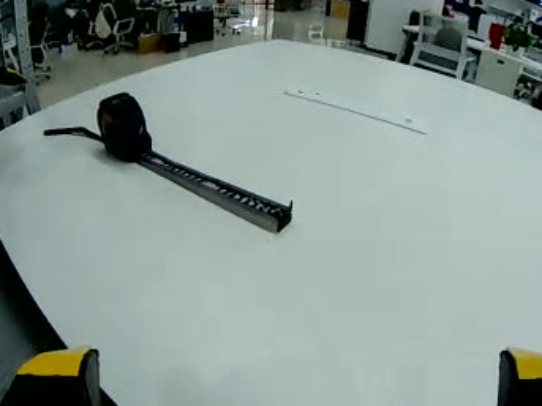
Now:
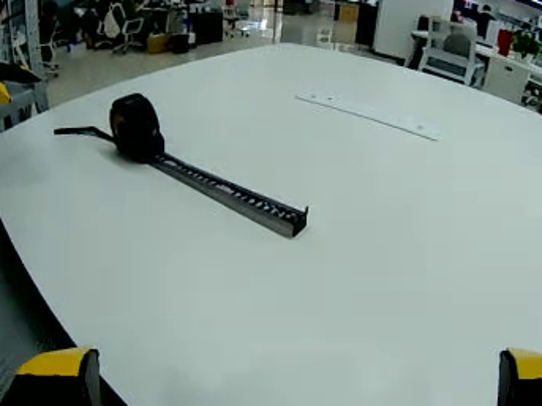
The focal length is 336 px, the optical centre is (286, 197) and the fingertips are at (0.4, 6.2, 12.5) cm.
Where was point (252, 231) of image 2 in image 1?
[239, 228]
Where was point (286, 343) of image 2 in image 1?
[274, 340]
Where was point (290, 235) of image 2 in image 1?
[275, 230]
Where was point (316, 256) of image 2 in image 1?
[304, 253]
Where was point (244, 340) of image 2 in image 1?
[232, 338]
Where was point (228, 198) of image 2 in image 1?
[214, 194]
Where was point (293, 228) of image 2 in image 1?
[278, 223]
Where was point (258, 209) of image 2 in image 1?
[244, 205]
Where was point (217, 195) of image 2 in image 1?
[203, 192]
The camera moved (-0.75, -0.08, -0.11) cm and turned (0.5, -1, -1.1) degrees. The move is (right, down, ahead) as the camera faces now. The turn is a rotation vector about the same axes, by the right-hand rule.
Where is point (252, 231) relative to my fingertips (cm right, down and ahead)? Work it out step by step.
Same point in image 1: (239, 228)
Lens distortion: small
Without the rotation = (239, 228) rotated by (-0.5, 1, 1.1) degrees = (244, 230)
Parallax in x = 244 - 252 = -8 px, too small to triangulate
Depth by eye ≈ 34.0 cm
Right of the camera = (x - centre x) · depth / focal length = (252 - 286) · 34.0 / 336 = -3.4 cm
Down from the camera = (y - centre y) · depth / focal length = (231 - 197) · 34.0 / 336 = 3.4 cm
Offset = (right, down, depth) - fingertips = (-3.4, 3.4, 34.0) - (0.4, 6.2, 12.5) = (-3.8, -2.8, 21.5) cm
Between the fingers? no
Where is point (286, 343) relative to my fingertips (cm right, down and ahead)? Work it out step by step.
Same point in image 1: (274, 340)
Lens distortion: small
Without the rotation = (274, 340) rotated by (-0.5, 1, 1.1) degrees = (277, 343)
Parallax in x = 277 - 286 = -9 px, too small to triangulate
Depth by eye ≈ 23.7 cm
Right of the camera ≈ 0.0 cm
Down from the camera ≈ 11.0 cm
Offset = (right, down, depth) - fingertips = (0.0, 11.0, 23.7) - (0.4, 6.2, 12.5) = (-0.4, 4.8, 11.2) cm
Between the fingers? no
